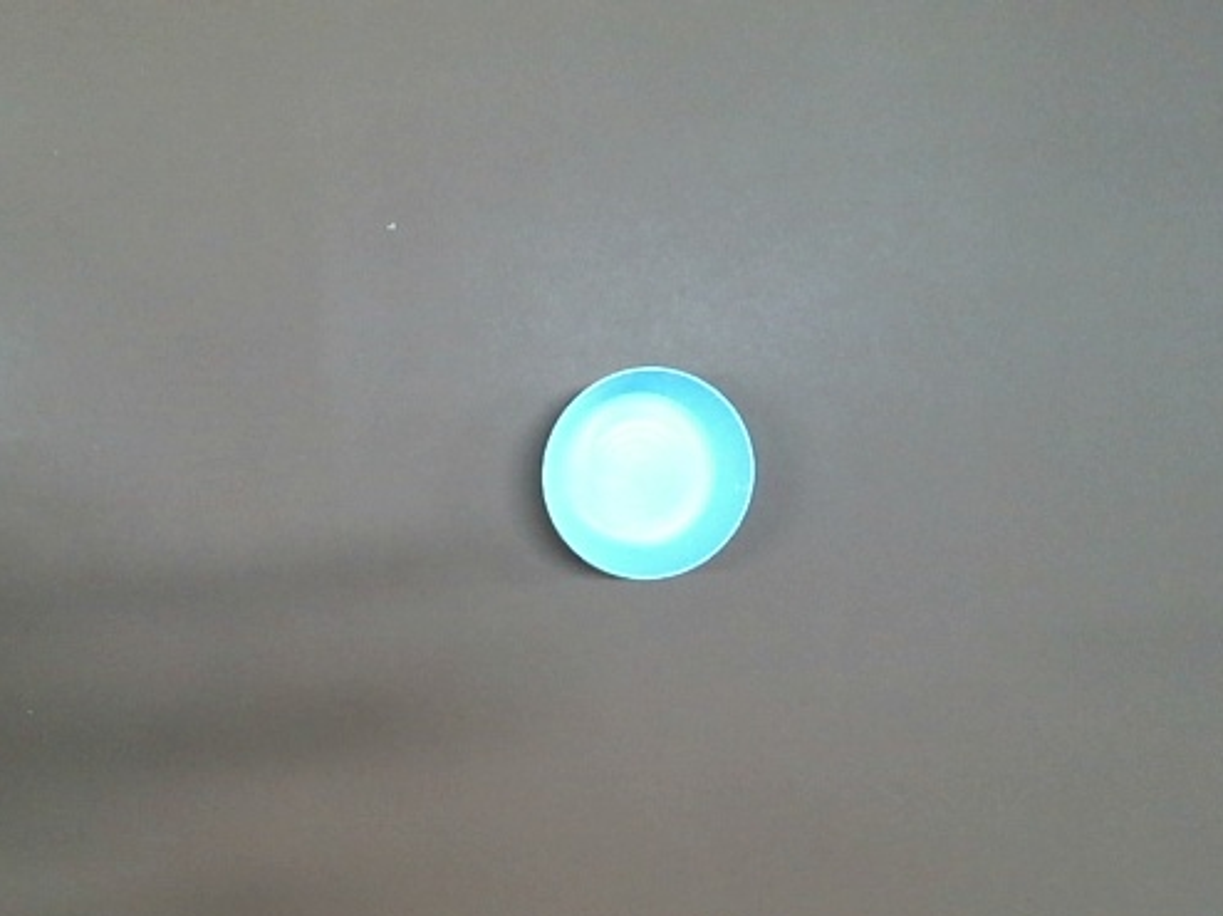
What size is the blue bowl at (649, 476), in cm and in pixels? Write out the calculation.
True size ~ 12.5 cm
Opposite edges: (540, 474), (756, 474)
Apparent size = 756 - 540 = 216 px
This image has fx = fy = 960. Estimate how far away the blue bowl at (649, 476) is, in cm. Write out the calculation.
Depth = focal length * true size / apparent size = 960 * 12.5 / 216 = 55.6 cm
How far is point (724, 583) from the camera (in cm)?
59.1
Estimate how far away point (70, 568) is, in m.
0.60
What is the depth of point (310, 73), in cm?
54.6
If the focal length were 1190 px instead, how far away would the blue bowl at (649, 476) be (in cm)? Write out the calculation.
Depth = focal length * true size / apparent size = 1190 * 12.5 / 216 = 68.9 cm
